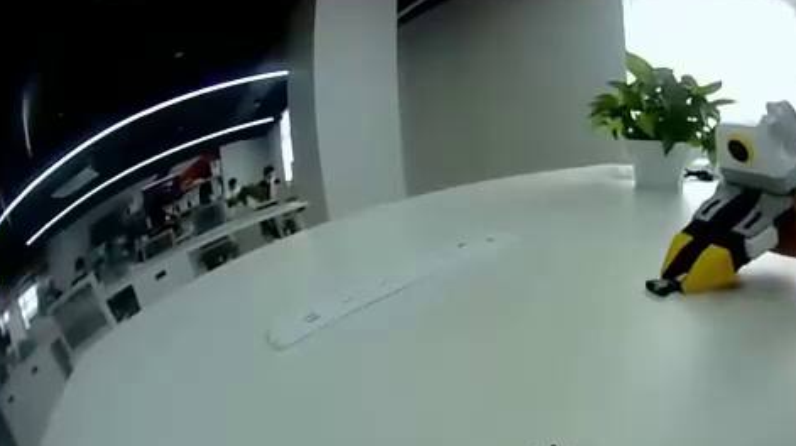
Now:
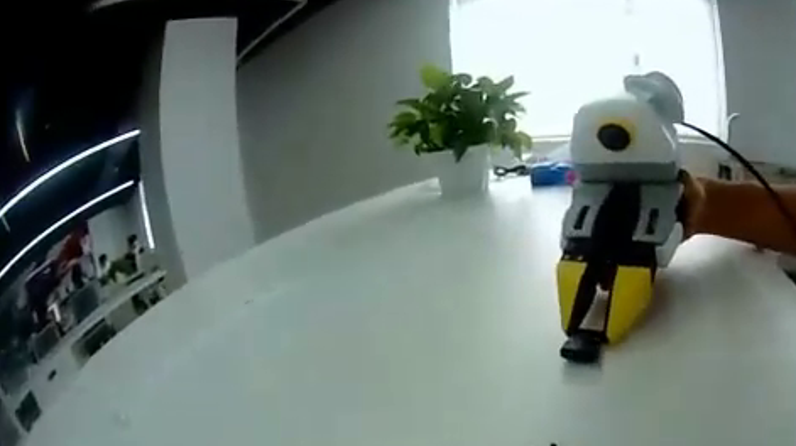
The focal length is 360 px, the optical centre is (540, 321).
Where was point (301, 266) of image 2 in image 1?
[513, 223]
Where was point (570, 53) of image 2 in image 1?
[743, 65]
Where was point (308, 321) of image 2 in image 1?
[570, 284]
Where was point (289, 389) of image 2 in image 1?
[592, 358]
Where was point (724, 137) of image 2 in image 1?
out of view
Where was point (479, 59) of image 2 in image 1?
[652, 56]
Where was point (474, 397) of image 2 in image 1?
out of view
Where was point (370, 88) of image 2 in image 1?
[541, 66]
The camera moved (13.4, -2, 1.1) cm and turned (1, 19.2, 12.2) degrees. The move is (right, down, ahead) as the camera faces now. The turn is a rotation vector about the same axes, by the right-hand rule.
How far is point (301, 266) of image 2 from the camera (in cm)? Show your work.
Same point in image 1: (513, 223)
Lens distortion: too large to triangulate
Estimated depth: about 45.8 cm
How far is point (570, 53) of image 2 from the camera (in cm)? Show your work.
Same point in image 1: (743, 65)
Lens distortion: too large to triangulate
Estimated depth: about 173.4 cm
